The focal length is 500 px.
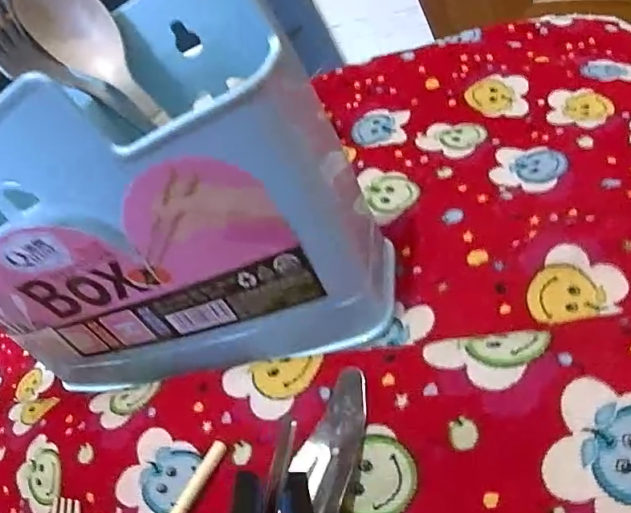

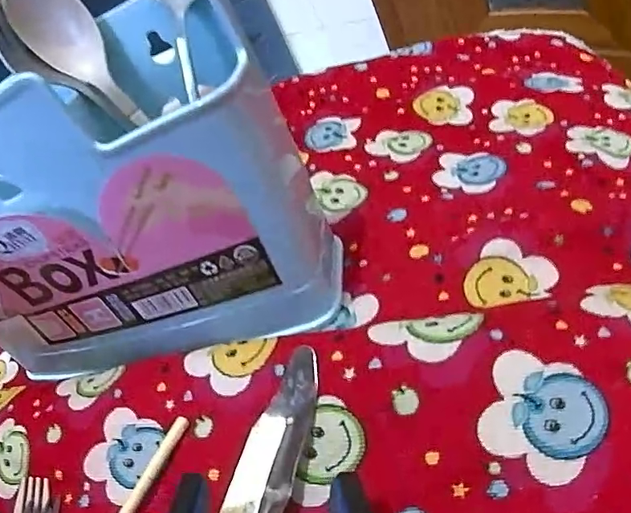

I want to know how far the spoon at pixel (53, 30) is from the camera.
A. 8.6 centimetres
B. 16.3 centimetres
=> B
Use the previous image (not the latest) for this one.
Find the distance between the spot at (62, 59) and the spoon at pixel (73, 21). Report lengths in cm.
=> 1.6 centimetres
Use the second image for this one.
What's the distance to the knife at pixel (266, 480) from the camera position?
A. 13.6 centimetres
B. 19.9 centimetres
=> A
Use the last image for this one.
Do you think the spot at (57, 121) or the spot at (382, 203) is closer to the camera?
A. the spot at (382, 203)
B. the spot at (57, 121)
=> B
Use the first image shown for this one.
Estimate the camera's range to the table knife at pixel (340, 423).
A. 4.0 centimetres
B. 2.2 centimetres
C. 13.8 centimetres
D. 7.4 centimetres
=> C
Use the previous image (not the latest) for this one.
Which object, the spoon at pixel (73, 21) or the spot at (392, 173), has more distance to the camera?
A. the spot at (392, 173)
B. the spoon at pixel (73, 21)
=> A
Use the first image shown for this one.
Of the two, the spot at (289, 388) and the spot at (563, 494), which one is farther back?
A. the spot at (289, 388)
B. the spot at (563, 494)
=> A
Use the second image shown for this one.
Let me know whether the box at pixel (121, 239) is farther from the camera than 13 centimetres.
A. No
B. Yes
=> B
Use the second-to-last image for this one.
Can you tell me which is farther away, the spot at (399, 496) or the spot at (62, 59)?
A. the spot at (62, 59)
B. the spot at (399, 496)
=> A
